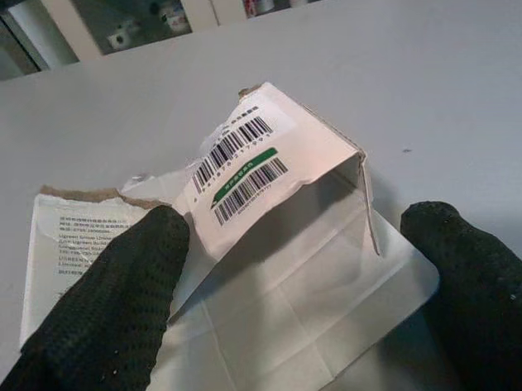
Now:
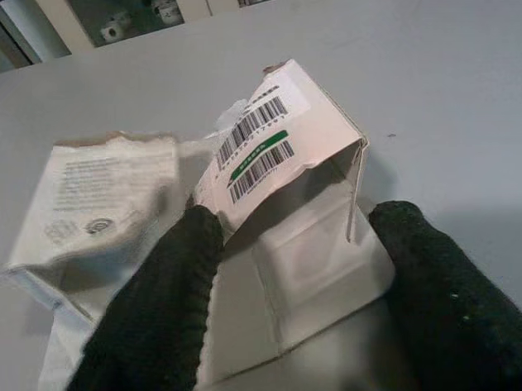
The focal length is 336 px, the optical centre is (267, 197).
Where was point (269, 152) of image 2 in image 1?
moved
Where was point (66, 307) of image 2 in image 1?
hidden
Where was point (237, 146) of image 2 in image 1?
moved
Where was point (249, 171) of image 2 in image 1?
moved
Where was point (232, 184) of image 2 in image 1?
moved
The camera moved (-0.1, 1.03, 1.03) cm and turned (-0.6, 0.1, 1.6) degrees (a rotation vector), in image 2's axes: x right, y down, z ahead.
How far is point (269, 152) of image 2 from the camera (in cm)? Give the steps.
In image 1: it moved, so can't triangulate
Estimated depth ~ 10.7 cm
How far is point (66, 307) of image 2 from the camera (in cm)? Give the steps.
In image 1: hidden, so can't triangulate
Estimated depth ~ 11.0 cm
